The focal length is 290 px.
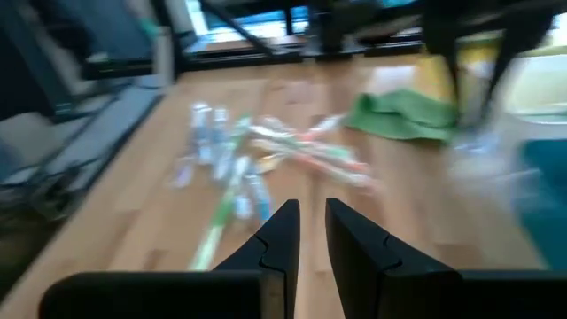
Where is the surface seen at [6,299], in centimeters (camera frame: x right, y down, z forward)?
(-29.5, 14.7, 29.8)

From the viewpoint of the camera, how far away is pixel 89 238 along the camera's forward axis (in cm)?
34.6

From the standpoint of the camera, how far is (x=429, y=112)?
0.44 meters

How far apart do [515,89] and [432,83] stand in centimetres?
14.1

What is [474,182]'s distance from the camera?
0.34 meters

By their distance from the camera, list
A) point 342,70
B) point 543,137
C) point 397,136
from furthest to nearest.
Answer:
point 342,70, point 397,136, point 543,137

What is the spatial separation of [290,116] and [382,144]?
16.4 cm

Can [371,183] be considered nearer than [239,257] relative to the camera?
No

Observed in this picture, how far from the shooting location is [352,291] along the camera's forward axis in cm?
7.6

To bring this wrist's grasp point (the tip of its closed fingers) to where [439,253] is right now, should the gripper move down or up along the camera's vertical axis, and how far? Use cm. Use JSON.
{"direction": "down", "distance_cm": 7.5}

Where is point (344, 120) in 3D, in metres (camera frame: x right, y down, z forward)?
(0.089, -0.062, 0.466)

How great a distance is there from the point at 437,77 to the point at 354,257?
0.54 metres

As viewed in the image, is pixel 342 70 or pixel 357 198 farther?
pixel 342 70

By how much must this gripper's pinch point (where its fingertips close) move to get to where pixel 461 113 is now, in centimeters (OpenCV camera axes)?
(9.9, -4.7, 7.3)

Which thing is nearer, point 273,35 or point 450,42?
point 450,42

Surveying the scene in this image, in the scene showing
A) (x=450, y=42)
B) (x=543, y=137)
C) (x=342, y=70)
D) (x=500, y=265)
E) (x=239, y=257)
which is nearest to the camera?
(x=239, y=257)

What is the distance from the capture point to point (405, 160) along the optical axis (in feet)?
1.26

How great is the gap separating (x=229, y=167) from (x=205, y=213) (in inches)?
2.97

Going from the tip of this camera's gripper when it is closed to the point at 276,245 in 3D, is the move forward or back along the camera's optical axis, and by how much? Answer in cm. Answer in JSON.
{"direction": "back", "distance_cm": 4.0}

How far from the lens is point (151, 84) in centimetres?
66.3

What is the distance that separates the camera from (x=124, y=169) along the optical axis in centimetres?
43.8

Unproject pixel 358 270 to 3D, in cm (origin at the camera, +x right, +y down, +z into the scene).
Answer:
(1.7, 2.7, 7.1)

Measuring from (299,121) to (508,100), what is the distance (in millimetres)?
307

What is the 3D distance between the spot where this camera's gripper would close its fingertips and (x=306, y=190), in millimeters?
256

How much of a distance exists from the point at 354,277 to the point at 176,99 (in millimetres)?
594

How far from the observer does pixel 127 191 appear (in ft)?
1.31

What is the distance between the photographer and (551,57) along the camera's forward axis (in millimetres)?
371
